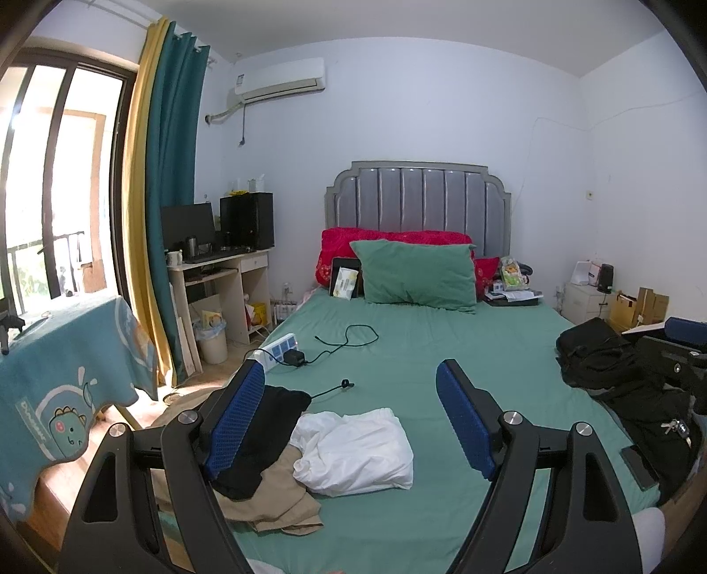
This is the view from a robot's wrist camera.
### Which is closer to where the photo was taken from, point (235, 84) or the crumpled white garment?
The crumpled white garment.

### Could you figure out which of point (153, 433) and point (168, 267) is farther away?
The more distant is point (168, 267).

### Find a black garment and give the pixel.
(265, 424)

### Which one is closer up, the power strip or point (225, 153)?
The power strip is the nearer one.

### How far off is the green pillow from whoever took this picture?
The camera is 142 centimeters from the green pillow.

